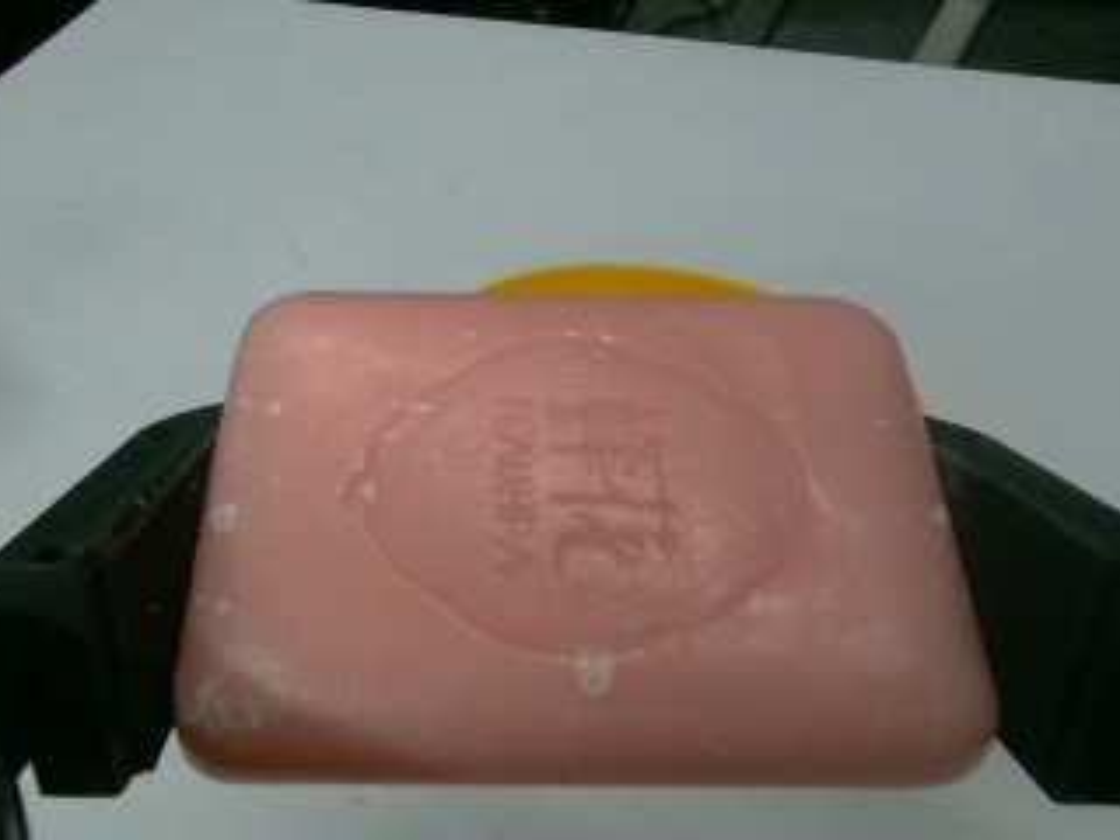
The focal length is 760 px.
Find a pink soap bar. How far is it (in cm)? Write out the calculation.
Location: (579, 558)
Endpoints: (206, 535), (955, 543)
Span in the image = √((955 − 206)² + (543 − 535)²) = 749 px
True span ≈ 7.3 cm
Distance = focal length × true span / span in the image = 760 × 7.3 / 749 = 7.4 cm
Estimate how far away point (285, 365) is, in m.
0.082
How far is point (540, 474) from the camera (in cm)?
7.5
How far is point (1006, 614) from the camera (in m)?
0.073
